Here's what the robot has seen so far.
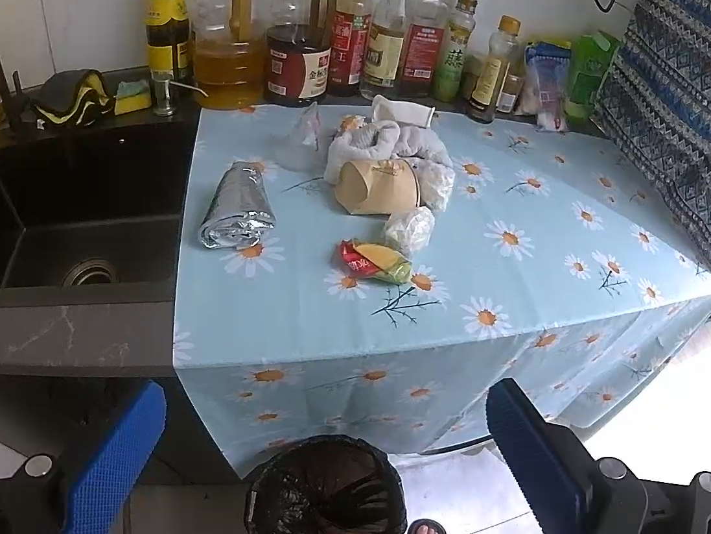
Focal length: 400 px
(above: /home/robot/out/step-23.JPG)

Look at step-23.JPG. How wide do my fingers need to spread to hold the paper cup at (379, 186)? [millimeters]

59 mm

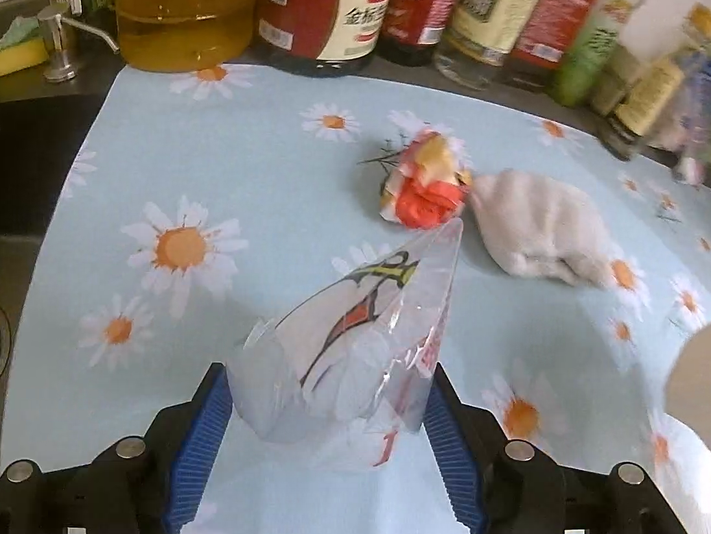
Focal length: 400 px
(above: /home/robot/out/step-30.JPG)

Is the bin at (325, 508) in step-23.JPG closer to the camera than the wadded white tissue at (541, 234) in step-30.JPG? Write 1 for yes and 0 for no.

0

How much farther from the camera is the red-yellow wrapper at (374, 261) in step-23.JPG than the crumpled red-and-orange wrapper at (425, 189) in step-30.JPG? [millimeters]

188 mm

